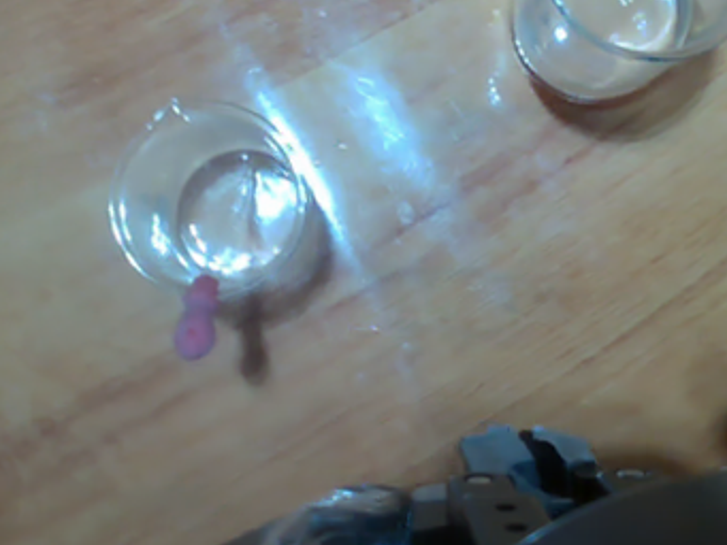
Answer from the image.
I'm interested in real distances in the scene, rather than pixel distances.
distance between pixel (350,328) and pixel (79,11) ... 189 millimeters
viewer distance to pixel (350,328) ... 432 millimeters
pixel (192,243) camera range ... 433 millimeters
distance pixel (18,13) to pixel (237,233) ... 142 millimeters
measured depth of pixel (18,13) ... 435 millimeters
